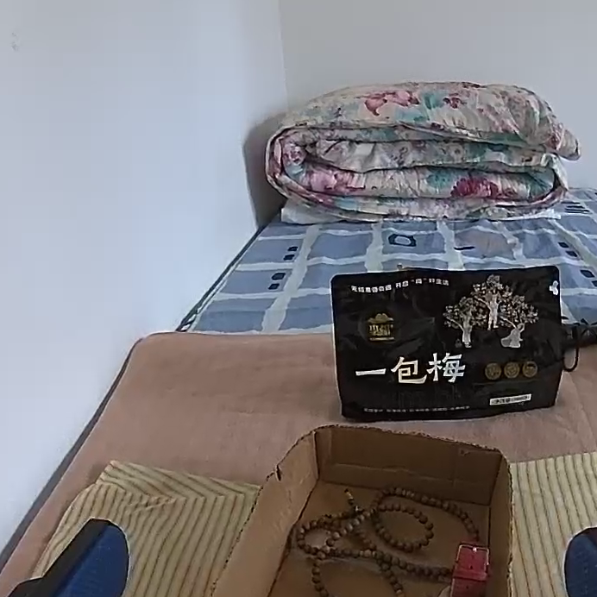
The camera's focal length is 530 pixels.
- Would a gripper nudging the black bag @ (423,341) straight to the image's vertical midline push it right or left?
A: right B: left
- B
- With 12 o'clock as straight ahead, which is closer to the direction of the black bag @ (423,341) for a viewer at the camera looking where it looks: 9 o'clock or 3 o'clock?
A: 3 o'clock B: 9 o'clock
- A
